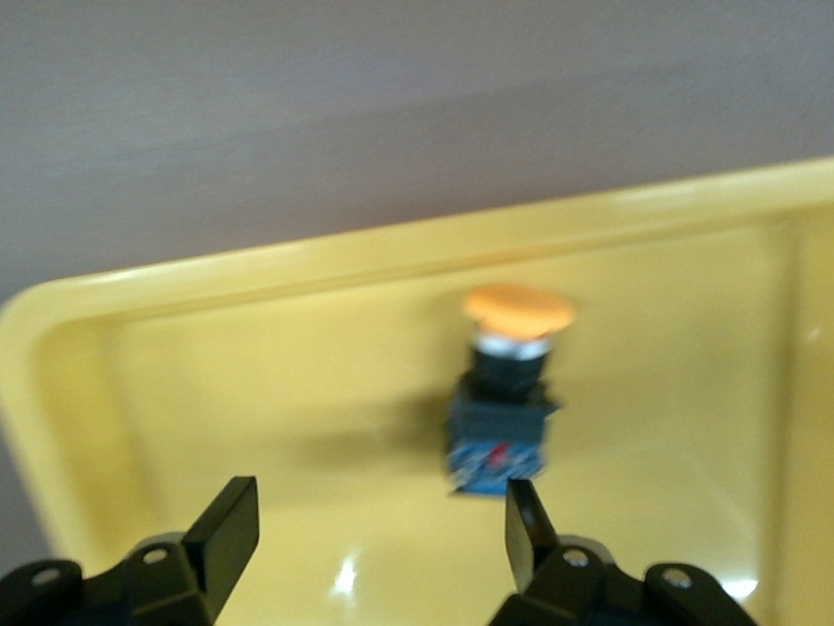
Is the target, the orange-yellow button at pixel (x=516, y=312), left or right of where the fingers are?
Right.
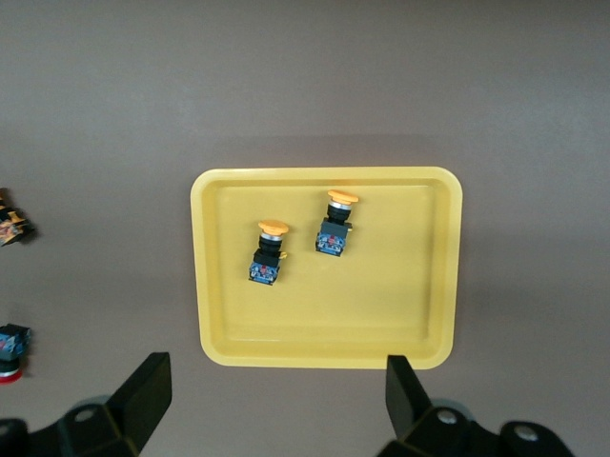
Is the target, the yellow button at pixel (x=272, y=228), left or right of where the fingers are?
Left.
